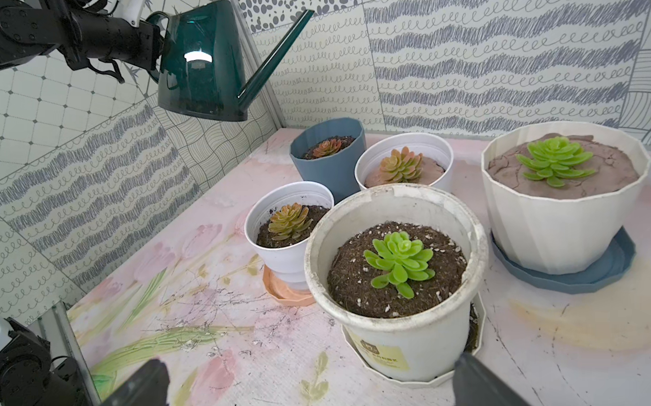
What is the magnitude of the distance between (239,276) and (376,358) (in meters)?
0.30

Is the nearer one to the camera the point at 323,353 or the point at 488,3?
the point at 323,353

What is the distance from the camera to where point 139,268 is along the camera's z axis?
25.09 inches

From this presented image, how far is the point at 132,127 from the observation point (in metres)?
0.68

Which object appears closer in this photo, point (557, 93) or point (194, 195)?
point (557, 93)

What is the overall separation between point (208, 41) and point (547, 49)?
528 millimetres

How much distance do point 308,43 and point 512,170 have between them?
0.57m

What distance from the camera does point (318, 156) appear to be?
541mm

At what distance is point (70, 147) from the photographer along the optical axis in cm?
59.5

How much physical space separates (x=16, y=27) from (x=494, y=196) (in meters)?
0.57

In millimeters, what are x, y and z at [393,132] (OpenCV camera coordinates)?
(168, -166, 765)

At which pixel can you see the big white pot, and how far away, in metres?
(405, 336), 0.247 metres

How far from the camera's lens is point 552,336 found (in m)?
0.33

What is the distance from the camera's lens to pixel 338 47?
709 mm

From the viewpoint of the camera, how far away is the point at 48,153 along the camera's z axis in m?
0.57

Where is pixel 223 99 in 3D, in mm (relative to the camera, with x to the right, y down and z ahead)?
(-163, -154, 466)

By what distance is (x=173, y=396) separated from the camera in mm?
396

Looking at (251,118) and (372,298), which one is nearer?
(372,298)
